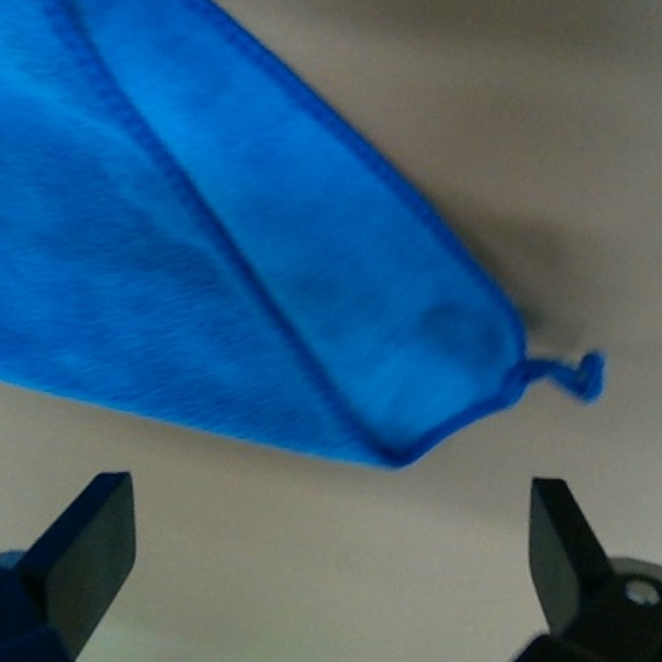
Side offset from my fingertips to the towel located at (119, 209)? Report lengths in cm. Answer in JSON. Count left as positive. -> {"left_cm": 6.7}
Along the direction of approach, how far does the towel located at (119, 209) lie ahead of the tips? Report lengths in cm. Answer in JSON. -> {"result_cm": 4.6}
